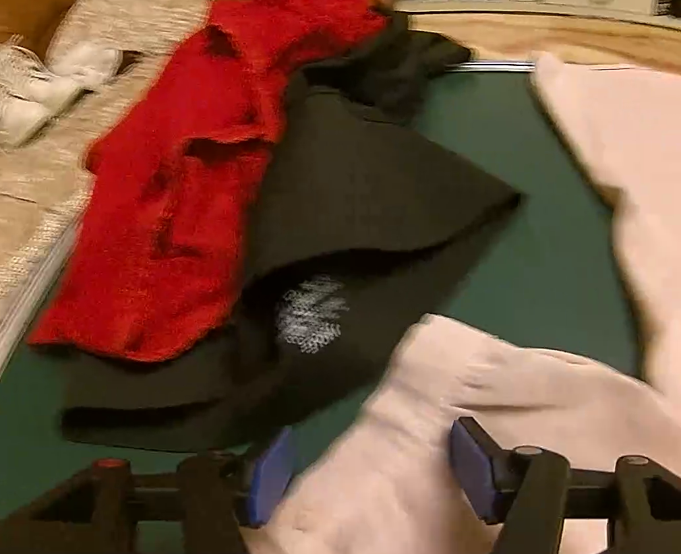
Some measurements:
I need to know: is the spot at <569, 372> nearer the camera than the point at <366, 199> is? Yes.
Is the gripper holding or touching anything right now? Its fingers are open over the pale pink fabric and don't look to be gripping it, though I can't tell if they're touching it.
How far into the scene is the spot at <412, 43>, counting from the camera? (Unit: inches) No need to be exact. 14 in.
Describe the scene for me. Several pieces of clothing or fabric are spread on a dark green surface: a red one and a black one with a whitish patterned patch on the left, and pale pink fabric on the right and in front. Two gripper fingers with blue pads come in from the bottom edge. Beige textured fabric with something white on it is at the upper left, and there's a light wood surface at the back.
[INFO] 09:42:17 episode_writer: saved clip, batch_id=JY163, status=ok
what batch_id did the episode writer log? The logged batch_id is JY163.
hey which is further back, the green table at <498, 133> or the red knit garment at <208, 153> The green table.
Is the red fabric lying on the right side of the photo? No, it's on the left.
